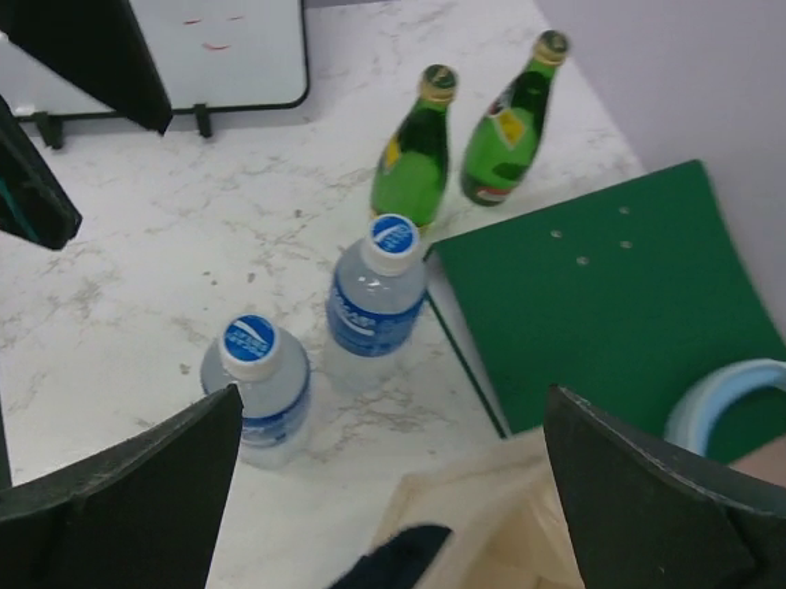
Input: If pixel rows were numbered from the bottom of the photo upward, which of the Pocari Sweat bottle at (378, 286) or the green-capped bottle at (503, 147) would sit on a lower-numbered row?
Output: the Pocari Sweat bottle
Input: If I drag the green-capped bottle at (503, 147) straight toward the Pocari Sweat bottle at (378, 286), which way does it move in the image, left or right?
Output: left
Input: Would the Pocari Sweat bottle at (378, 286) have to shift right in the image to move horizontally toward the green-capped bottle at (503, 147)?
Output: yes
Input: Does reaching the green-capped bottle at (503, 147) with the camera take a longer move than reaching the Pocari Sweat bottle at (378, 286)?
Output: yes
